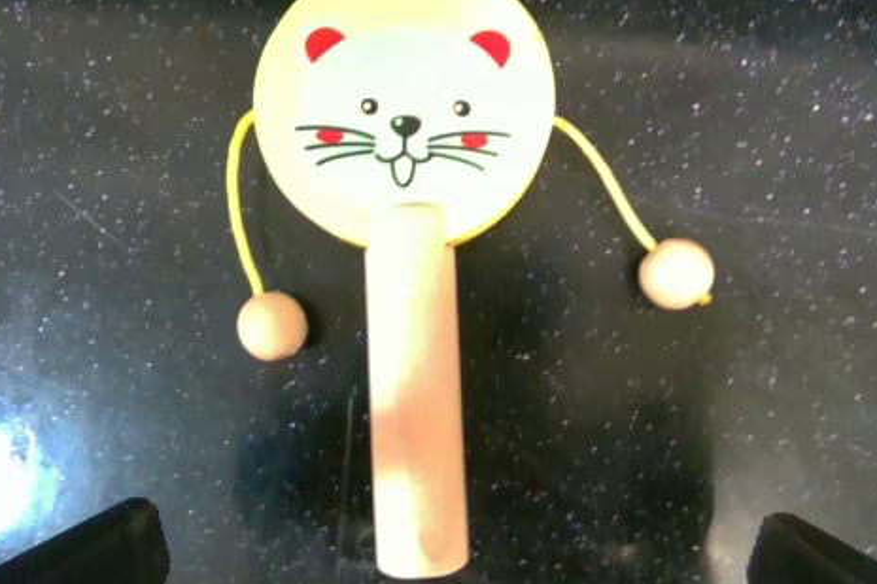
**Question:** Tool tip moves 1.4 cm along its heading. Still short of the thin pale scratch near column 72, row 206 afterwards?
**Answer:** Yes

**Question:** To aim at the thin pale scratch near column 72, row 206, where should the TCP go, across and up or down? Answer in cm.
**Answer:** 7.0 cm to the left and 4.1 cm up

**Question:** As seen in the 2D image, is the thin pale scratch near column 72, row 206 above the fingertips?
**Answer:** Yes

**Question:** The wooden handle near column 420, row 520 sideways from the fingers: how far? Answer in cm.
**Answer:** 0.6 cm to the left

